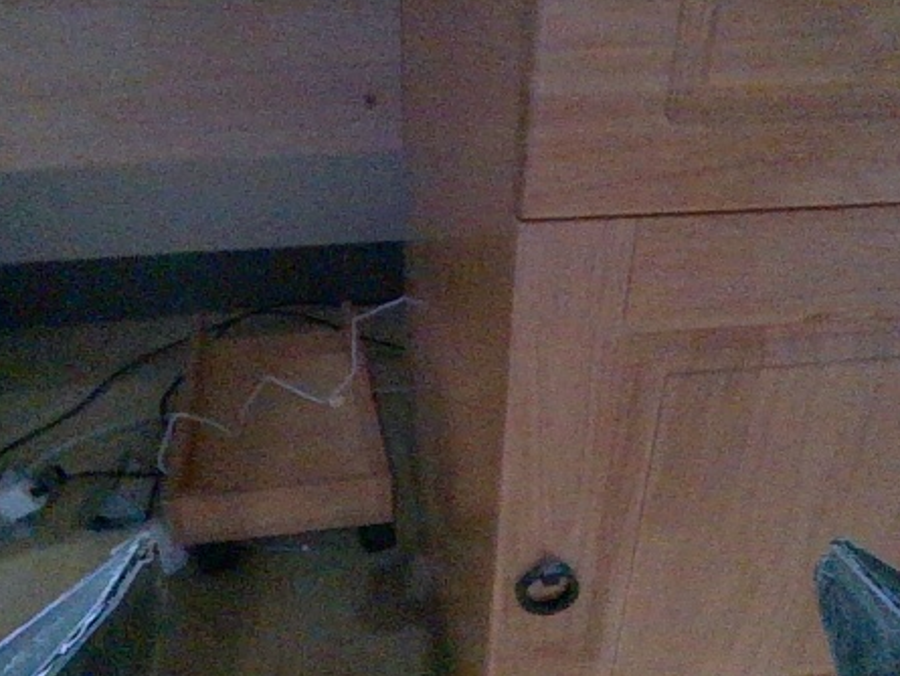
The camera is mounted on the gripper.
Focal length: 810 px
* **the drawer at (743, 51) offset from the jaw tips along pointing direction:** 30.4 centimeters.
* **the drawer at (743, 51) left-right offset from the gripper axis:** Right by 13.4 centimeters.
* **gripper-frame up/down to the drawer at (743, 51):** Up by 2.2 centimeters.
